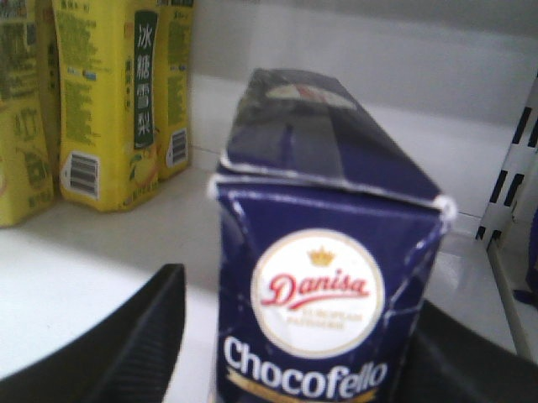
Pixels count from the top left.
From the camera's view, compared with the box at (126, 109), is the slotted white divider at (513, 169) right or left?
Right.
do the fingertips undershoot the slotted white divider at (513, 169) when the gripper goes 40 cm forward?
Nope.
